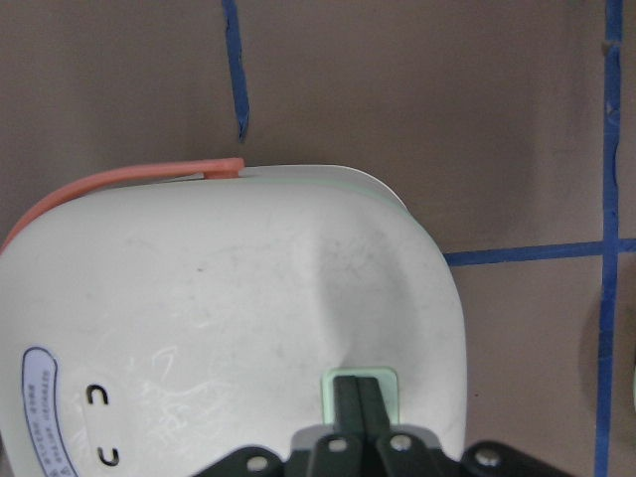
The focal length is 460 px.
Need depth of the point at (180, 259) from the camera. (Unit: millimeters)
approximately 154 millimeters

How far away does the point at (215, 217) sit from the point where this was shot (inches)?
approximately 6.1 inches

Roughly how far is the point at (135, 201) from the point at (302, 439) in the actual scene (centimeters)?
approximately 10.1 centimeters

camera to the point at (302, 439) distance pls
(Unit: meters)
approximately 0.152 meters

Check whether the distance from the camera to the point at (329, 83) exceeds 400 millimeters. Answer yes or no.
no

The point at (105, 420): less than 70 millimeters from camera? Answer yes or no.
no

